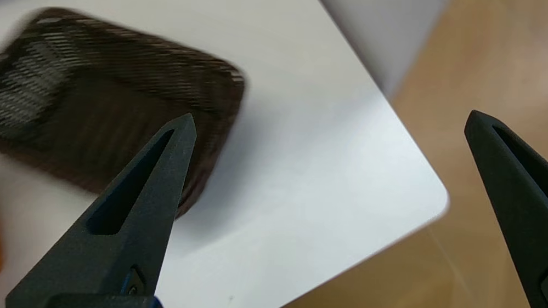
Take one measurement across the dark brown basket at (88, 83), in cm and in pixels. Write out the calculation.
True size ≈ 18.9 cm
Edge pixels: (69, 180), (130, 29)
Apparent size = √((130 − 69)² + (180 − 29)²) = 163 px
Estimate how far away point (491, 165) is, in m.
0.107
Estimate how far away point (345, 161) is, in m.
0.482
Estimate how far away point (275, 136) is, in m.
0.492
